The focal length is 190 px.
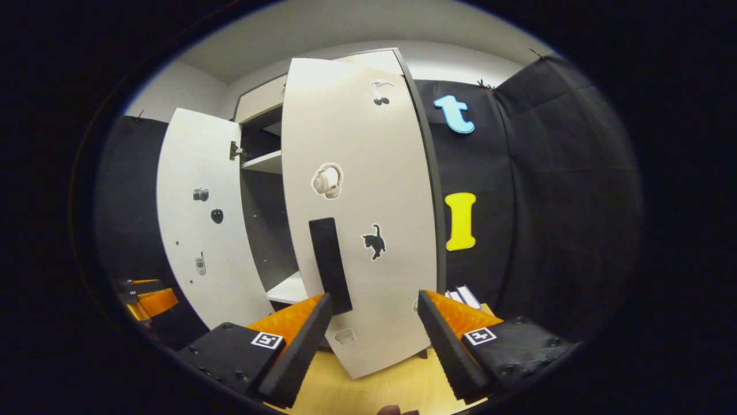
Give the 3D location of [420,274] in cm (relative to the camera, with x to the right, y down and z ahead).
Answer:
(10.2, 14.1, 34.3)

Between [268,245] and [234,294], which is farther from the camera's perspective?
[268,245]

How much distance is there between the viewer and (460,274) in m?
0.872

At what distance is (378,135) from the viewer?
305mm

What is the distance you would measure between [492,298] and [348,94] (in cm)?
134.6

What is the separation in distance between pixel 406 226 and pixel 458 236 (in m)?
0.660

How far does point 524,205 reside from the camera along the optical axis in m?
0.727

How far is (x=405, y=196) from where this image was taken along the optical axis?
32.6 centimetres

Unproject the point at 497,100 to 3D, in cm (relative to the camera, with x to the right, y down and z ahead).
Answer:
(80.0, -79.6, 73.7)

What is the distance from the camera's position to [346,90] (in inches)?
10.93

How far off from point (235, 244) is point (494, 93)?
5.019ft

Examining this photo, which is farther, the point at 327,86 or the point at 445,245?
the point at 445,245

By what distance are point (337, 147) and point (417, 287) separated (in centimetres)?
34.0

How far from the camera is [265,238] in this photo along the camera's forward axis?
1.701ft

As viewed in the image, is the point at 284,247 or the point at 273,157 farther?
the point at 284,247

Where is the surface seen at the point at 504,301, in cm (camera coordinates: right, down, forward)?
(86.7, 64.9, 82.1)

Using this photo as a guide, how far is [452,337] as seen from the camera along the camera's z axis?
0.225 ft

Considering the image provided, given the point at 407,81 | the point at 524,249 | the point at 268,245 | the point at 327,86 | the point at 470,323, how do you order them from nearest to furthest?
1. the point at 470,323
2. the point at 327,86
3. the point at 407,81
4. the point at 268,245
5. the point at 524,249

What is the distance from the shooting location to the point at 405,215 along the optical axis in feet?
1.074

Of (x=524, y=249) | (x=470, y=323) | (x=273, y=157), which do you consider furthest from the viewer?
(x=524, y=249)

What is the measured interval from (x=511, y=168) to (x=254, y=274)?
127.2cm

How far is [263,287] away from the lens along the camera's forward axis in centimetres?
45.4

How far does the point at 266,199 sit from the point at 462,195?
85.1cm
